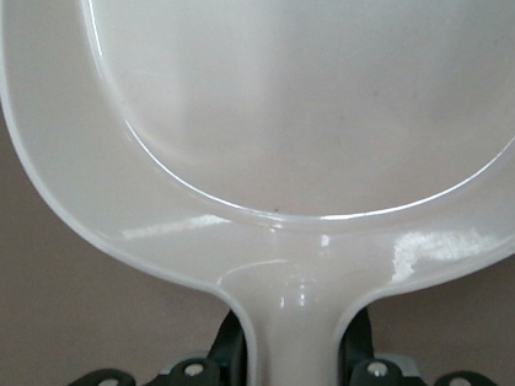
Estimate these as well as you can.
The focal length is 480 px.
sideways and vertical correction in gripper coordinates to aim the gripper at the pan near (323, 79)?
Right 0.4 inches, then up 3.8 inches.
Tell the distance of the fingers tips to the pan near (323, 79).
4.1 inches.
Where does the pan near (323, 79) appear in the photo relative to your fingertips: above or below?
Above.
